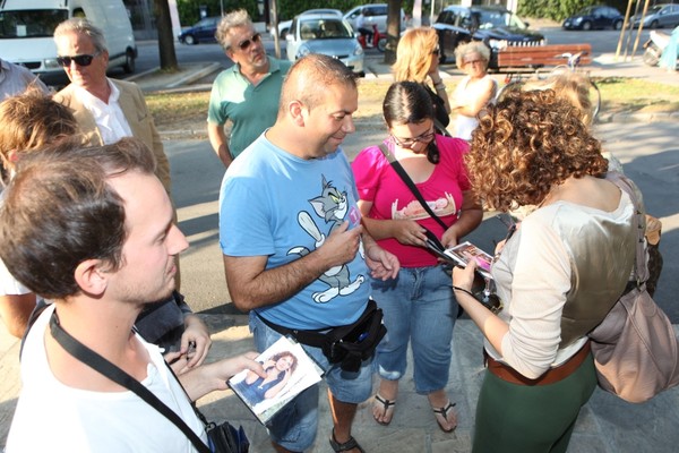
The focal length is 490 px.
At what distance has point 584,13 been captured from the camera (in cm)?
3028

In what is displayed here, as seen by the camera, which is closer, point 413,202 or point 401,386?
point 413,202

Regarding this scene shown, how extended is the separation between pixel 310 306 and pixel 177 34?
36475 mm

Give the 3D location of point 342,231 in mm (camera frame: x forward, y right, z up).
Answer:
(1999, 12, -21)

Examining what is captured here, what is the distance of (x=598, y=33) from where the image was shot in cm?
2839

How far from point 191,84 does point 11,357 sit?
39.5 ft

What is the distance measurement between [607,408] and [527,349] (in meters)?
1.86

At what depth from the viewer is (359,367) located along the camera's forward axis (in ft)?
7.34

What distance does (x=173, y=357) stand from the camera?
1.74 meters

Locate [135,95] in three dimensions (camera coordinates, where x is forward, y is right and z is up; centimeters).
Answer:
(363, -153, 98)

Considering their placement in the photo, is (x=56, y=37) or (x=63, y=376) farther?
(x=56, y=37)

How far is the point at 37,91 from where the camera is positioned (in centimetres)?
232

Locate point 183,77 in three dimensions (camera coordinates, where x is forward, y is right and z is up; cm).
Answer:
(1512, -484, 463)

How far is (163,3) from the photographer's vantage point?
15195 millimetres

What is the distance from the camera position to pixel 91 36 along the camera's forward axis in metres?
3.33

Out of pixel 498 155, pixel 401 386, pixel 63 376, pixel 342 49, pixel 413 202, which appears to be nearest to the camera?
pixel 63 376

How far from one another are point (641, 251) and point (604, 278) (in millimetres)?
382

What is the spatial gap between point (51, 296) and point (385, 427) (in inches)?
89.3

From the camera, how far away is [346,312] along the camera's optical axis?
2.19 m

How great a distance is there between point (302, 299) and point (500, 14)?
17.3 m

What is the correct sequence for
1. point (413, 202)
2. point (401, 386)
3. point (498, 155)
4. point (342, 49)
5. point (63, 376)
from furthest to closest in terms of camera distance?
point (342, 49) > point (401, 386) > point (413, 202) > point (498, 155) > point (63, 376)

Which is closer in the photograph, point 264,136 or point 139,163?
point 139,163

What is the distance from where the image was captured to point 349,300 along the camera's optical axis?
2182 mm
